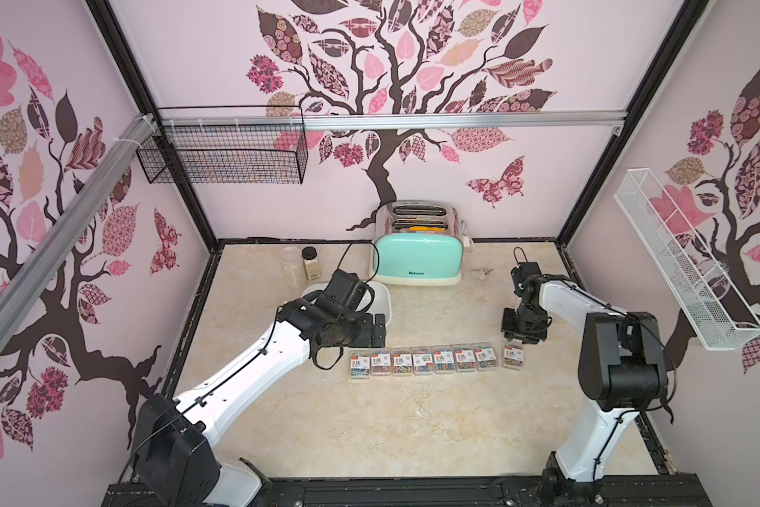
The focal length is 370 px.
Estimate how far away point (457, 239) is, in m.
1.005
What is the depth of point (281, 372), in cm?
52.1
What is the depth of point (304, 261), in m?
1.075
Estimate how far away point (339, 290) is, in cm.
61.4
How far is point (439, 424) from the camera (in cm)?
86.1
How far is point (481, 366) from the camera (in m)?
0.940
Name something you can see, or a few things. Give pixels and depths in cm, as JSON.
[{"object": "clear plastic jar", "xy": [293, 268], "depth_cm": 104.9}, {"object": "mint green toaster", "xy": [420, 242], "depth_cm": 99.3}, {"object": "white plastic storage box", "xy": [380, 303], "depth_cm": 106.4}, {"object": "black-lidded spice jar", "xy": [310, 256], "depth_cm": 107.0}]
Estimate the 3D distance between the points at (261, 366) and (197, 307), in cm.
75.3
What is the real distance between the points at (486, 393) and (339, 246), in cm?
63.3
